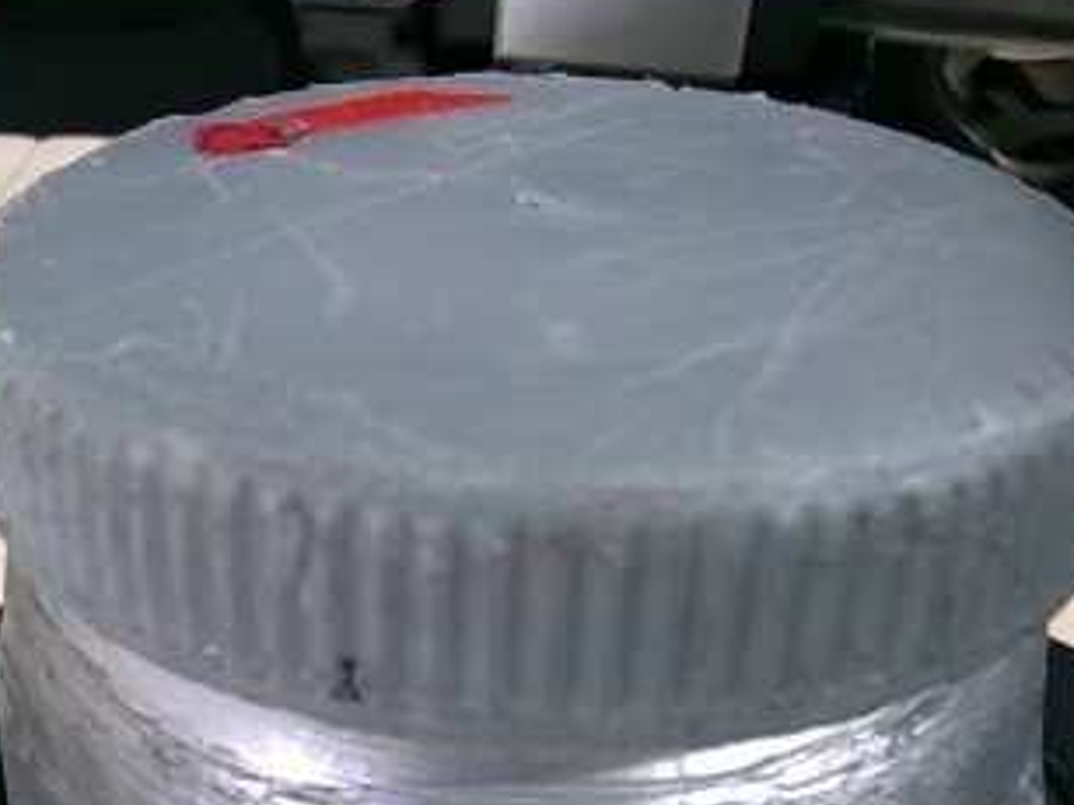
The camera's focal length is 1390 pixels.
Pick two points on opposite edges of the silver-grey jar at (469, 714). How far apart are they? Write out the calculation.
True span ≈ 4.8 cm
Edges: (1, 714), (1037, 714)
Apparent span = 1037 - 1 = 1036 px
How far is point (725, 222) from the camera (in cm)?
6.4
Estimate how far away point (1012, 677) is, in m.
0.060
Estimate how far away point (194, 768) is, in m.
0.057
